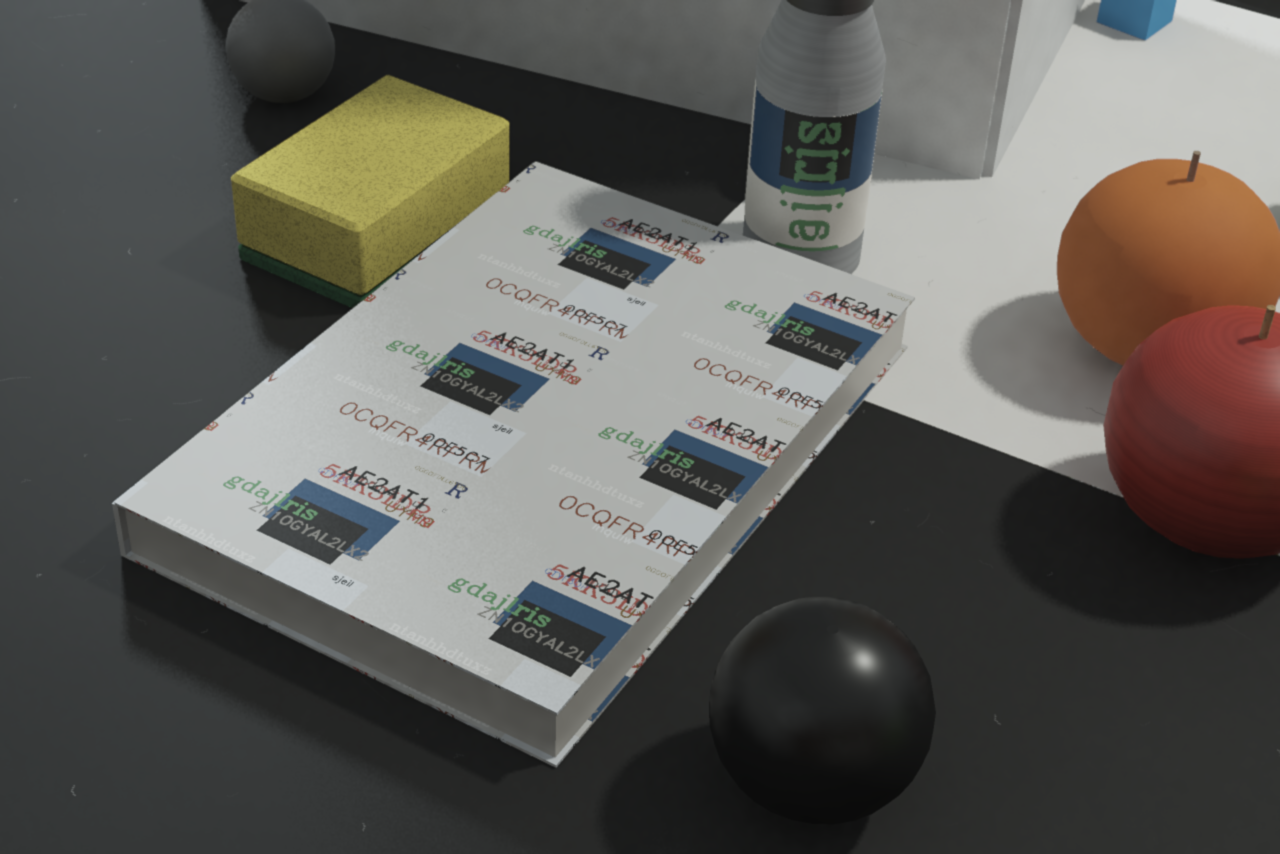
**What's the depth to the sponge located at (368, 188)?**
About 0.676 m.

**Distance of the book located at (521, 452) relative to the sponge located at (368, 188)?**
About 0.132 m.

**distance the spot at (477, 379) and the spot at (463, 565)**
About 0.083 m.

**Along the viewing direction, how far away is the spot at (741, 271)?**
About 0.670 m.

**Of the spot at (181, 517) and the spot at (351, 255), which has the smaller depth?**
The spot at (181, 517).

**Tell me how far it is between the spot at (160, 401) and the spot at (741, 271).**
About 0.192 m.

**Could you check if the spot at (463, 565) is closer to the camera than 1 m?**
Yes.

